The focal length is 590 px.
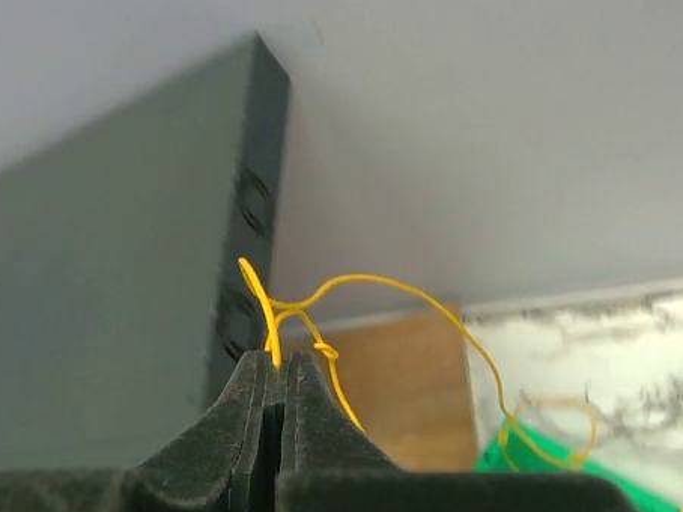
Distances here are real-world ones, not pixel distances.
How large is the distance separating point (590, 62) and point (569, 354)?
25.7 centimetres

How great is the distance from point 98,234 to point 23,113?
17.3 cm

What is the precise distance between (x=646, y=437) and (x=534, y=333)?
0.423ft

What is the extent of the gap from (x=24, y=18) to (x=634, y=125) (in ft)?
1.381

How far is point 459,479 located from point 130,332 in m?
0.296

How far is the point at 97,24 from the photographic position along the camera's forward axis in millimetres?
397

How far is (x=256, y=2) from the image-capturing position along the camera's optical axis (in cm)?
37.3

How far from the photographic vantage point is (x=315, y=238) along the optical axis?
0.556 m

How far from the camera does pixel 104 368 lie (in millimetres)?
300

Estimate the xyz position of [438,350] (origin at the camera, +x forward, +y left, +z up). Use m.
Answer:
(0.571, -0.093, -0.091)

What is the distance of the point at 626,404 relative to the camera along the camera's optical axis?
48.0cm

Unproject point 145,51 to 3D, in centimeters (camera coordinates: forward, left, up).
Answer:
(41.1, 13.7, 14.2)

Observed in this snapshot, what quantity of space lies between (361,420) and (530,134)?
299mm

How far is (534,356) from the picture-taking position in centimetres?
53.9

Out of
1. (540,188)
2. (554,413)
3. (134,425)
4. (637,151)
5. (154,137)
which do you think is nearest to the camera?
(134,425)

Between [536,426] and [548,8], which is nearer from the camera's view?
[548,8]

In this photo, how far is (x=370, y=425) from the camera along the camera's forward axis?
1.826ft

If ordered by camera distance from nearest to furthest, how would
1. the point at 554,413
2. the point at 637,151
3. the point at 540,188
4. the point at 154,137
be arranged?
the point at 154,137 < the point at 637,151 < the point at 540,188 < the point at 554,413

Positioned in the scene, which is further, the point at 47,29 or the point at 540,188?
the point at 540,188

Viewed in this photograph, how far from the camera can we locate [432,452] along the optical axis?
51.2cm

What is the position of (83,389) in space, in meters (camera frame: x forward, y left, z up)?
(0.300, 0.136, -0.070)

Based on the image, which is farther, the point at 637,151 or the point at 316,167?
the point at 316,167

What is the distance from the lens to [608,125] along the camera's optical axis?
41.7 centimetres
